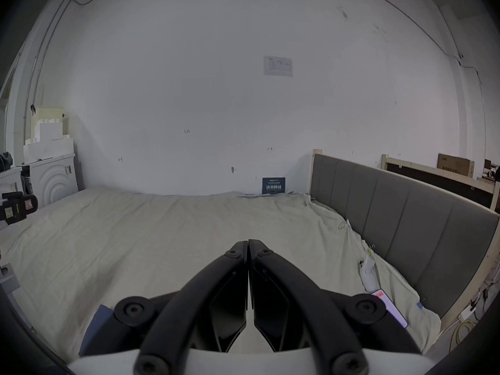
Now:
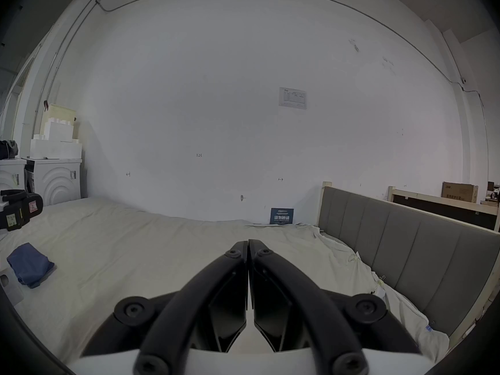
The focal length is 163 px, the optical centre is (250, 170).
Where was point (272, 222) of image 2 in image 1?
[264, 192]
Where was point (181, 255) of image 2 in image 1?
[174, 230]
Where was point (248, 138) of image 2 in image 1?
[235, 110]
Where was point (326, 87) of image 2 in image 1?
[313, 55]
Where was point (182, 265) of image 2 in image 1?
[175, 240]
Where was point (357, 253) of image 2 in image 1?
[347, 221]
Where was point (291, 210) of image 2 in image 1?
[283, 179]
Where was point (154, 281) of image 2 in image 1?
[149, 257]
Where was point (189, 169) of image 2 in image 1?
[178, 146]
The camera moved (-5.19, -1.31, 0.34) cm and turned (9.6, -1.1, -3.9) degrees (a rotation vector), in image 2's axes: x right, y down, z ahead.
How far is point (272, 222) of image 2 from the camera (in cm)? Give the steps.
Match in image 1: (264, 192)
Lens distortion: small
Without the rotation = (264, 192) rotated by (-9.6, 1.1, 3.9) degrees = (265, 222)
Shift in x = 265 - 272 = -7 px, too small to triangulate
Depth ≈ 119.1 cm
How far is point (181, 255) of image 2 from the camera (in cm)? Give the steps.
Match in image 1: (174, 230)
Lens distortion: too large to triangulate
Depth ≈ 59.8 cm
